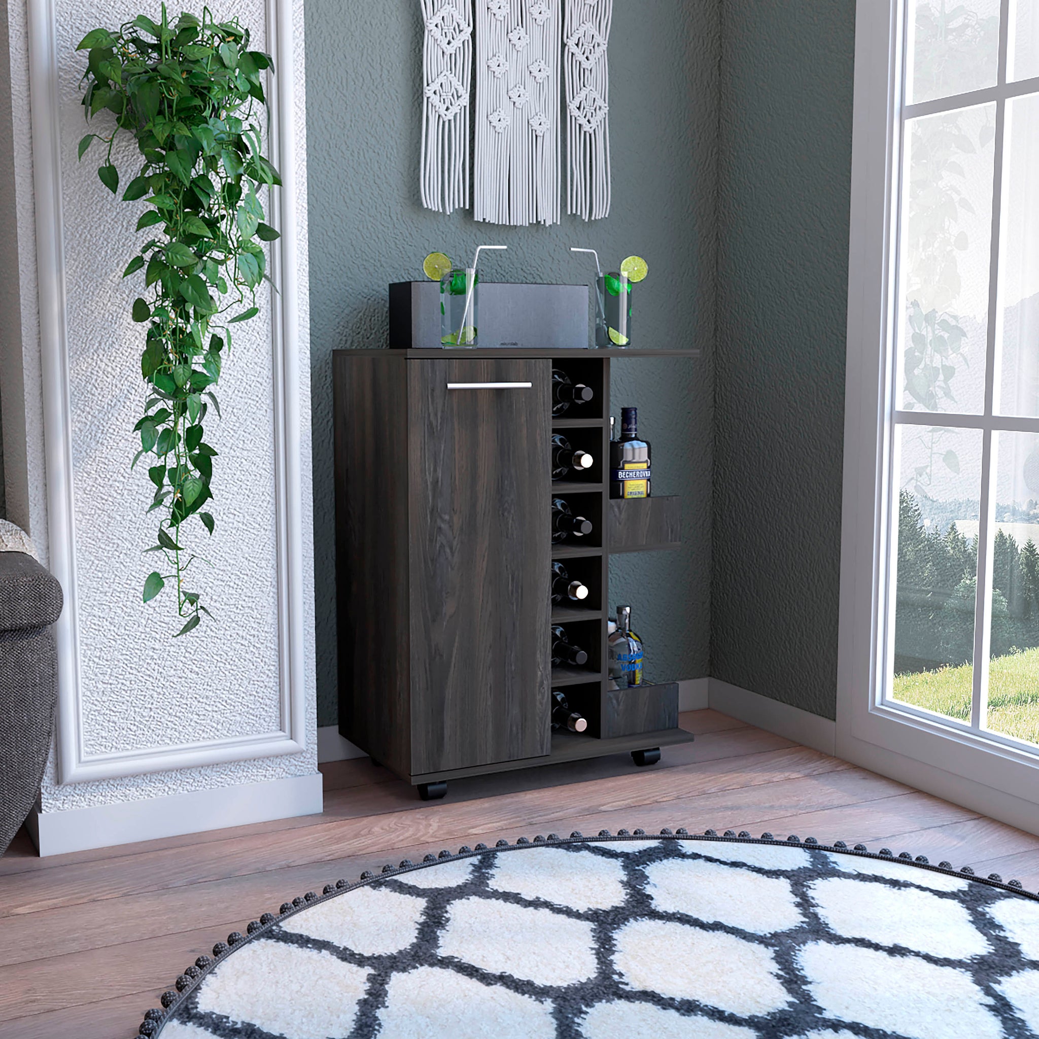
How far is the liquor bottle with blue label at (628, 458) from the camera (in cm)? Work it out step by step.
Edge pixels: (630, 406), (629, 498)
Real span ≈ 22.2 cm
Apparent span = sqrt((630 - 629)^2 + (498 - 406)^2) = 92 px
Focal length ≈ 1160 px
Distance from the camera = focal length * real span / apparent span = 1160 * 22.2 / 92 = 279.9 cm
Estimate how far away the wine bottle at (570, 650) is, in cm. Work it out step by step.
Edge pixels: (555, 624), (555, 664)
Real span ≈ 9.5 cm
Apparent span = 664 - 624 = 40 px
Distance from the camera = focal length * real span / apparent span = 1160 * 9.5 / 40 = 275.5 cm
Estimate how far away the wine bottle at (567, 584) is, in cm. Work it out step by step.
Edge pixels: (557, 561), (557, 604)
Real span ≈ 10.3 cm
Apparent span = 604 - 561 = 43 px
Distance from the camera = focal length * real span / apparent span = 1160 * 10.3 / 43 = 277.9 cm
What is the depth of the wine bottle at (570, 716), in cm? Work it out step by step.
Edge pixels: (552, 691), (585, 730)
Real span ≈ 12.5 cm
Apparent span = sqrt((585 - 552)^2 + (730 - 691)^2) = 51 px
Distance from the camera = focal length * real span / apparent span = 1160 * 12.5 / 51 = 284.3 cm
